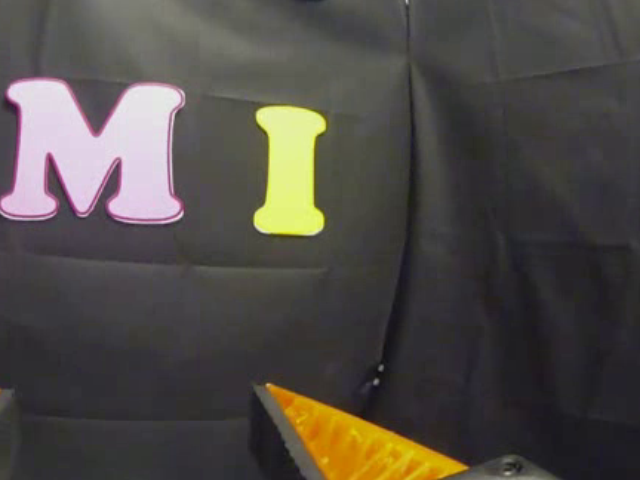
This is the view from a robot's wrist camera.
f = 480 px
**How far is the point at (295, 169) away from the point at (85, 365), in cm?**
64.8

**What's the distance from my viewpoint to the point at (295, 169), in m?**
1.020

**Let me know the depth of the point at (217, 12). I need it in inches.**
36.8

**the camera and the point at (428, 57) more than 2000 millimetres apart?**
no

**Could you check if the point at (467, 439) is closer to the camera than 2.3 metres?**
yes

